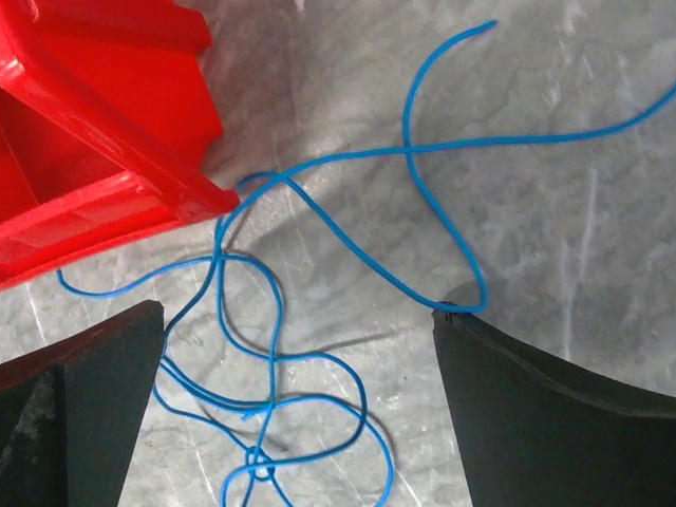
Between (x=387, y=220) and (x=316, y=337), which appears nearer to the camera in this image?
(x=387, y=220)

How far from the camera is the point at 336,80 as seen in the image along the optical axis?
142 millimetres

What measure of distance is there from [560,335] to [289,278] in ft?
0.300

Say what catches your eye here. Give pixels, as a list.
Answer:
- loose blue cable (322, 370)
- red bin (68, 148)

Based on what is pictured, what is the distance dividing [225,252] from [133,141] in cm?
7.6

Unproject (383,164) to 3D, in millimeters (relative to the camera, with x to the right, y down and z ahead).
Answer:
(14, -28, 146)

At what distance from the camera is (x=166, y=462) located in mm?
219

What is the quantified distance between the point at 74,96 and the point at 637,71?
135 millimetres

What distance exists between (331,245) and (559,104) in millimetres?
80

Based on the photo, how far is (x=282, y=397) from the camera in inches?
7.33

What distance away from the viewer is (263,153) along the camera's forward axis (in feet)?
0.513

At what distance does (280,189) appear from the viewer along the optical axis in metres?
0.159

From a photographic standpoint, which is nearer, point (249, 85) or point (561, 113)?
point (561, 113)

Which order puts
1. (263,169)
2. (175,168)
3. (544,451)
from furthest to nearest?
(263,169) > (175,168) > (544,451)

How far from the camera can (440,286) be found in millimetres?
153

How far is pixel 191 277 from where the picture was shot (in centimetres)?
18.1

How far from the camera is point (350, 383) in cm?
17.5

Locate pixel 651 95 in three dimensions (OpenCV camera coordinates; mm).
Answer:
(81, -41, 122)
